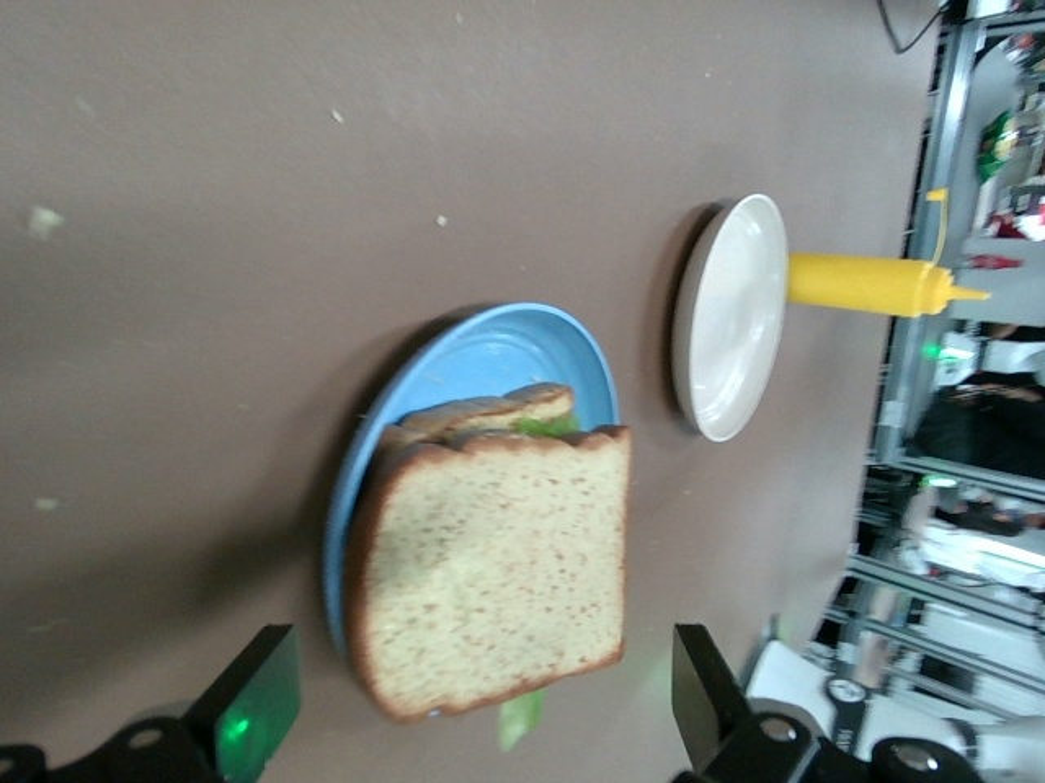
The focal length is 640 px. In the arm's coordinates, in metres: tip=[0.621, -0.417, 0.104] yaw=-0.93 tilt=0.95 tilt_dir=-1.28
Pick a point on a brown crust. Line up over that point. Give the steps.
Brown crust: at (394, 468)
Going straight down, the gripper lands at: (250, 505)
Gap right in the image: about 0.039 m
Gap up in the image: about 0.009 m
Image right, in the arm's axes = (cos(yaw), sin(yaw)) = (cos(-0.93), sin(-0.93)) = (0.598, -0.802)
Image up, in the arm's axes = (-sin(yaw), cos(yaw)) = (0.802, 0.598)
Move = gap right * image right + gap up * image up = 0.039 * (0.598, -0.802) + 0.009 * (0.802, 0.598) = (0.031, -0.026) m
New position = tip + move = (0.621, -0.417) + (0.031, -0.026) = (0.652, -0.443) m
Length of the move = sqrt(0.031^2 + (-0.026)^2) = 0.040 m
Already lined up (within 0.02 m)? 0.040 >= 0.02, so no
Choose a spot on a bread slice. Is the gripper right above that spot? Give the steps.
Bread slice: at (484, 570)
Going straight down, the gripper lands at: (250, 505)
Gap right in the image: about 0.068 m
Gap up in the image: about -0.046 m
Image right, in the arm's axes = (cos(yaw), sin(yaw)) = (cos(-0.93), sin(-0.93)) = (0.598, -0.802)
Image up, in the arm's axes = (-sin(yaw), cos(yaw)) = (0.802, 0.598)
Move = gap right * image right + gap up * image up = 0.068 * (0.598, -0.802) + (-0.046) * (0.802, 0.598) = (0.004, -0.082) m
New position = tip + move = (0.621, -0.417) + (0.004, -0.082) = (0.625, -0.499) m
Length of the move = sqrt(0.004^2 + (-0.082)^2) = 0.082 m
Lined up (within 0.02 m)? 0.082 >= 0.02, so no
